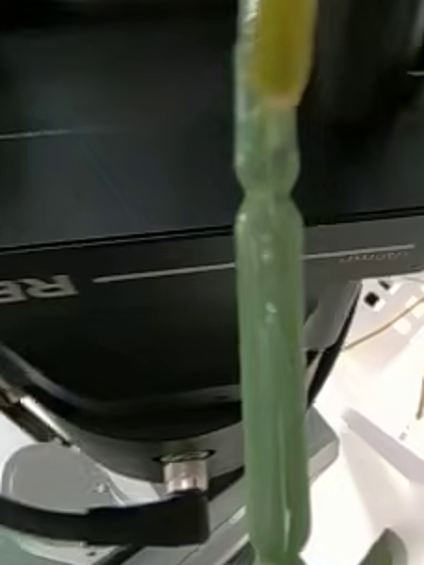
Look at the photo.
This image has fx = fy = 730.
larger camera distance pixel (97, 71) or pixel (196, 433)	pixel (196, 433)
pixel (398, 499) depth (inches)	25
pixel (212, 277) depth from viewpoint (inches)	4
pixel (220, 30) z distance from camera (inches)	4
far object pixel (199, 318) vs pixel (203, 435)	pixel (203, 435)
pixel (199, 318) → pixel (220, 30) length (inches)	2
